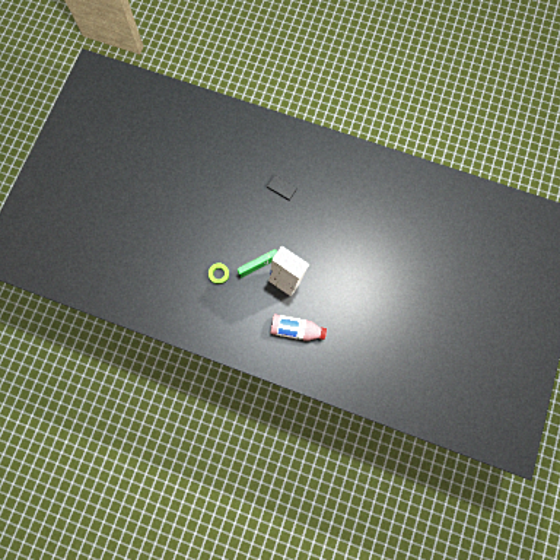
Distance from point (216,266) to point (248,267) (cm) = 9.4
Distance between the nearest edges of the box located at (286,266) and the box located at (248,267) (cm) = 2.5
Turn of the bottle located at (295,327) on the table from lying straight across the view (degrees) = 10
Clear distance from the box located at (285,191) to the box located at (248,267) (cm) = 15.8
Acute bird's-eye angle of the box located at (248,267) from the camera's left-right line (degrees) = 29
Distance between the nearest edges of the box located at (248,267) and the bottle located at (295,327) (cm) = 12.8
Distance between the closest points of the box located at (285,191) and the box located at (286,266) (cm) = 19.8
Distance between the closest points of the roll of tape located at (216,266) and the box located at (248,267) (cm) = 2.4
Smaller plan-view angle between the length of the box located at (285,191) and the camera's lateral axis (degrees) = 32
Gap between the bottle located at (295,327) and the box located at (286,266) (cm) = 5.8
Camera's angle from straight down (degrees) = 12
